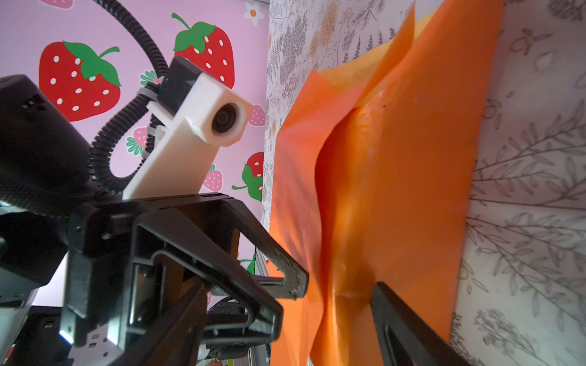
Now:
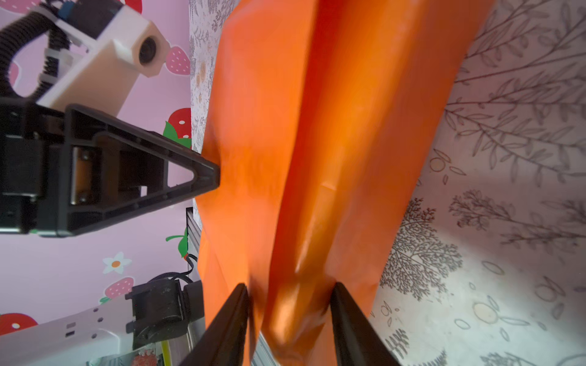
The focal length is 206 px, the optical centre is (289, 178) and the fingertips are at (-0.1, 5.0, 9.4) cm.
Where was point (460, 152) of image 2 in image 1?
[481, 267]
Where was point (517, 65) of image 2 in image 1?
[529, 201]
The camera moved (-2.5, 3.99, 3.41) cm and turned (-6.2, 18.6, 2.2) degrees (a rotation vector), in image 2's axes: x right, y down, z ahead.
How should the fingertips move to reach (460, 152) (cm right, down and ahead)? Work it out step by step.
Same point in image 1: (481, 267)
Lens distortion: small
Corrected for the turn = (481, 267) rotated by (6.2, -18.6, -2.2) degrees = (381, 223)
Parallax in x = 381 - 460 = -79 px
Pixels from centre = 381 - 289 = 92 px
Depth = (focal length * move right - pixels from centre * move ahead) / parallax = (206 * (-2.5) - 92 * 3.41) / (-79) = (-515 - 313.72) / (-79) = -828.72 / (-79) = 10.5 cm
Right of the camera = (x - centre x) * depth / focal length = (460 - 289) * 10.5 / 206 = 8.7 cm
Down from the camera = (y - centre y) * depth / focal length = (152 - 178) * 10.5 / 206 = -1.3 cm
From the fingertips = (right, down, depth) - fingertips = (8.7, -1.3, 10.5) - (-0.1, 5.0, 9.4) = (8.8, -6.3, 1.1) cm
Is that point where the fingertips would close? no
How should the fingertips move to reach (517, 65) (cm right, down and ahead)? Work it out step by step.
Same point in image 1: (529, 201)
Lens distortion: small
Corrected for the turn = (529, 201) rotated by (6.2, -18.6, -2.2) degrees = (411, 170)
Parallax in x = 411 - 517 = -106 px
Pixels from centre = 411 - 289 = 122 px
Depth = (focal length * move right - pixels from centre * move ahead) / parallax = (206 * (-2.5) - 122 * 3.41) / (-106) = (-515 - 416.02) / (-106) = -931.02 / (-106) = 8.8 cm
Right of the camera: about 9.8 cm
Down from the camera: about -4.5 cm
From the fingertips = (right, down, depth) - fingertips = (9.8, -4.5, 8.8) - (-0.1, 5.0, 9.4) = (9.9, -9.5, -0.6) cm
Is that point where the fingertips would close? no
